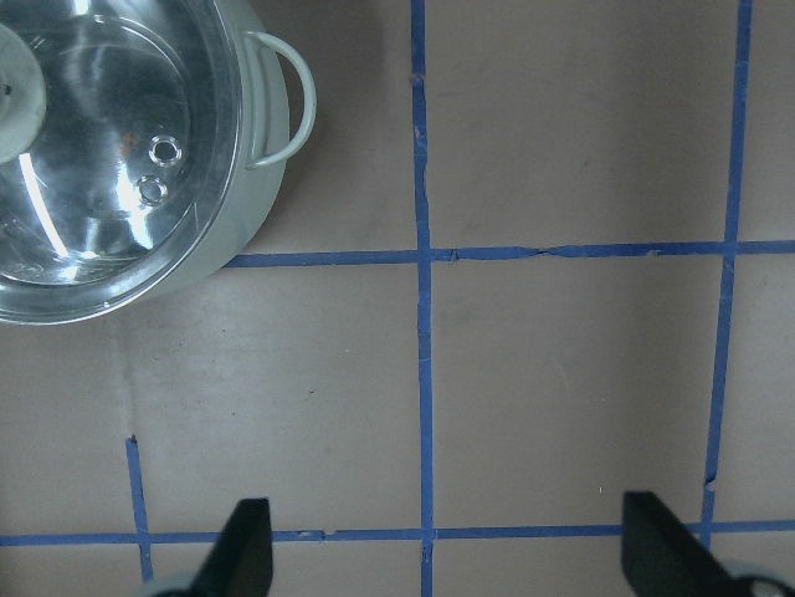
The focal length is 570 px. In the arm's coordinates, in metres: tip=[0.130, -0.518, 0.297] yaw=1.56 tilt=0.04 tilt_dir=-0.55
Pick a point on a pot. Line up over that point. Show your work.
Pot: pixel (267, 187)
Spot straight below the gripper: (424, 323)
Gap right in the picture ≈ -0.102 m
Gap up in the picture ≈ 0.104 m
Picture right, in the arm's axes = (cos(yaw), sin(yaw)) = (cos(1.56), sin(1.56)) = (0.011, 1.000)
Picture up, in the arm's axes = (-sin(yaw), cos(yaw)) = (-1.000, 0.011)
Move = gap right * picture right + gap up * picture up = -0.102 * (0.011, 1.000) + 0.104 * (-1.000, 0.011) = (-0.105, -0.101) m
New position = tip + move = (0.130, -0.518) + (-0.105, -0.101) = (0.025, -0.619) m
Length of the move = sqrt((-0.105)^2 + (-0.101)^2) = 0.146 m
Lined up before the move (within 0.02 m)? 0.146 >= 0.02, so no
